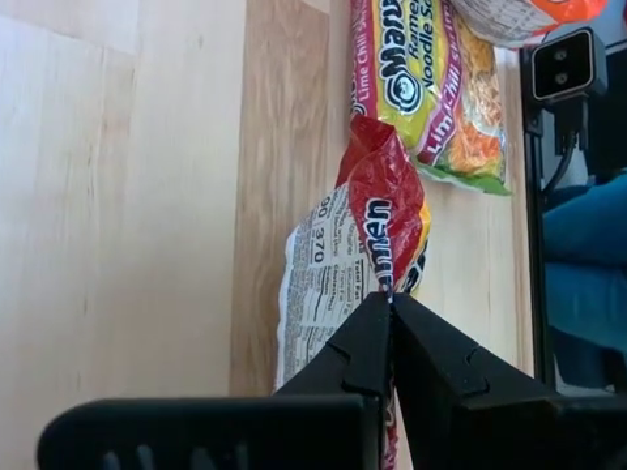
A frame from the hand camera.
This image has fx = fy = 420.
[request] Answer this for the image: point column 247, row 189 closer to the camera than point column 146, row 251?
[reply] Nope.
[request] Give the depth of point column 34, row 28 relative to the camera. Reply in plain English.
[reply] The camera sees point column 34, row 28 at a depth of 0.153 m.
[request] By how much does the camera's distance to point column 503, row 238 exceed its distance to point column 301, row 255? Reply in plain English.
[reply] With point column 301, row 255 set to zero depth, point column 503, row 238 sits at 0.154 m.
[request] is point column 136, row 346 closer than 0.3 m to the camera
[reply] Yep.
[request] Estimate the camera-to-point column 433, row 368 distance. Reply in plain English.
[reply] In camera coordinates, point column 433, row 368 has a depth of 0.068 m.
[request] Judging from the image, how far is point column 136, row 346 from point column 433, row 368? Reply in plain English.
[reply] The vector from point column 136, row 346 to point column 433, row 368 has a length of 0.126 m.
